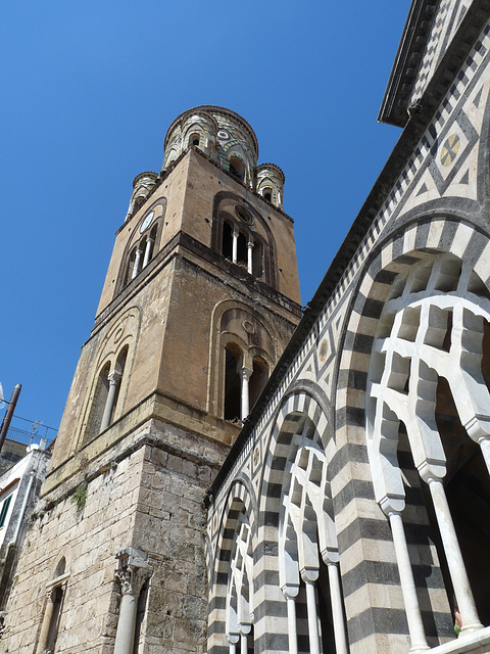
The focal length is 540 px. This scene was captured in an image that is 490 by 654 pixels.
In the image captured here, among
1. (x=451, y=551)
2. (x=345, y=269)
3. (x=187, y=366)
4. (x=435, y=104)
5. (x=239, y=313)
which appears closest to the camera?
(x=451, y=551)

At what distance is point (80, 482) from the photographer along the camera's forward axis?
434 inches

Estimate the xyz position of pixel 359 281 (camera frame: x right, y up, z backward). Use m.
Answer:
(1.22, 0.48, -5.69)

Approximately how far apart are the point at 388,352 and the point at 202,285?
858 cm

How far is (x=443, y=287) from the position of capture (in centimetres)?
479

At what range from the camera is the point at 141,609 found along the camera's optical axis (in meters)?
8.09

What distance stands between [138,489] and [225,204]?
1014 centimetres

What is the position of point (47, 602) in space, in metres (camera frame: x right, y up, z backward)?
(-3.65, -5.08, -9.92)

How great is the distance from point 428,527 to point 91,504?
7235 millimetres

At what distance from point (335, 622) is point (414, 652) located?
4.64 ft

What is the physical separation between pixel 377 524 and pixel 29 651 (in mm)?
7899

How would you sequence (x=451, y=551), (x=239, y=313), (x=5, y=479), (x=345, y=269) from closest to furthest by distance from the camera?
(x=451, y=551) < (x=345, y=269) < (x=239, y=313) < (x=5, y=479)

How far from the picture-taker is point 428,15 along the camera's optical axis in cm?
841

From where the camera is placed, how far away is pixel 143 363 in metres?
11.7

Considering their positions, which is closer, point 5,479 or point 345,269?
point 345,269

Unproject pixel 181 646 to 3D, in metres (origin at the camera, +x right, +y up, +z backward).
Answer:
(-0.96, -4.82, -8.12)

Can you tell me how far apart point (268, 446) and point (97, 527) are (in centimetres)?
409

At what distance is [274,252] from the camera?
17.3 m

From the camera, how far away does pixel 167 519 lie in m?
9.12

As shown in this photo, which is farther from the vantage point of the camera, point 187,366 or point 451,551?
point 187,366

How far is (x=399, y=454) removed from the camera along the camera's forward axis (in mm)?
5547

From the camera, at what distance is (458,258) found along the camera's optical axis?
4301 mm

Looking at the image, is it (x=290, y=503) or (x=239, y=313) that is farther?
(x=239, y=313)
